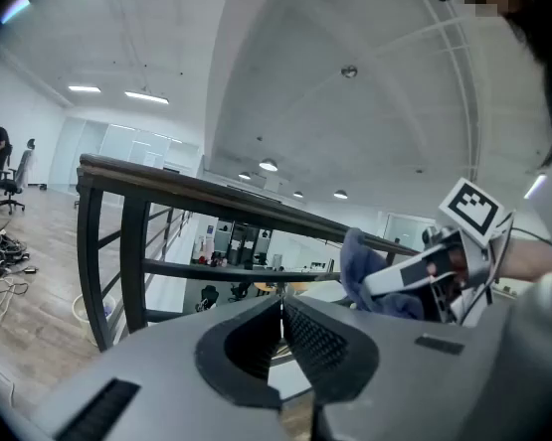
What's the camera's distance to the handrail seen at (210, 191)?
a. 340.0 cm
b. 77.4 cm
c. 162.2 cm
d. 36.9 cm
d
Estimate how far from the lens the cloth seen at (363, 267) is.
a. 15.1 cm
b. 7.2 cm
a
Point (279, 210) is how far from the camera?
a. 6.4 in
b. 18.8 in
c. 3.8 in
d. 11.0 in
b
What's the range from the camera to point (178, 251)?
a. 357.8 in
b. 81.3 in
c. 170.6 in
b
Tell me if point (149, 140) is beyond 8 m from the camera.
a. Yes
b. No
b
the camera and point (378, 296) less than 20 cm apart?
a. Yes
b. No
a
